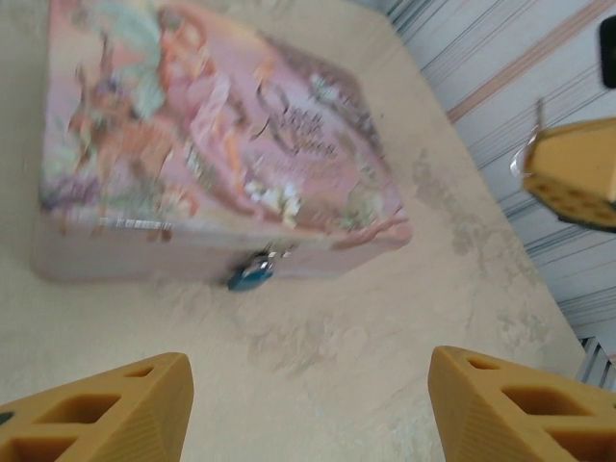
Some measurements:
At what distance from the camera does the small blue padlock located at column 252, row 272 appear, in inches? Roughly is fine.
The small blue padlock located at column 252, row 272 sits about 10 inches away.

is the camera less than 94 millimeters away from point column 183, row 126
nope

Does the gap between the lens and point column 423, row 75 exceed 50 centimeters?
yep

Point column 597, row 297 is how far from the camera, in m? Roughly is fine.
Point column 597, row 297 sits about 0.63 meters away.

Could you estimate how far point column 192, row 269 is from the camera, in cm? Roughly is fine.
Estimated at 24 centimeters.

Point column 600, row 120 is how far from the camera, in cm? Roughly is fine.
Estimated at 17 centimeters.

